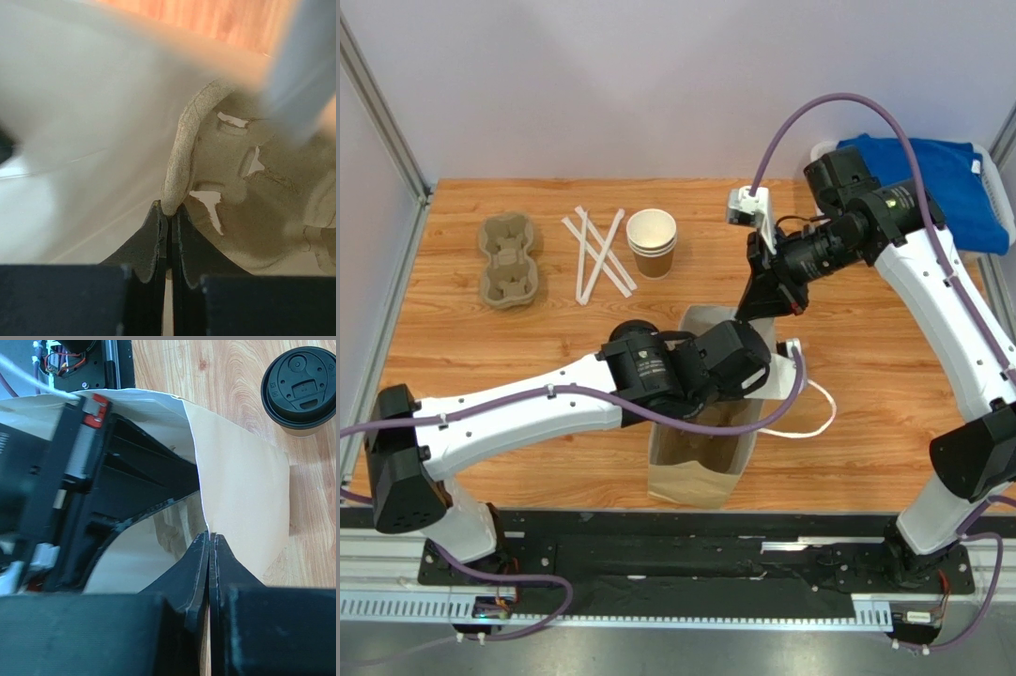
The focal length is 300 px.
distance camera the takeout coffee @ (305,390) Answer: ~296 millimetres
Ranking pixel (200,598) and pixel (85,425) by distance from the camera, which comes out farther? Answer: Pixel (85,425)
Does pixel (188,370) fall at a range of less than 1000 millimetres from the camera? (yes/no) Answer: Yes
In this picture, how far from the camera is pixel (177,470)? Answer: ~204 millimetres
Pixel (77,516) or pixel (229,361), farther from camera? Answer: Pixel (229,361)
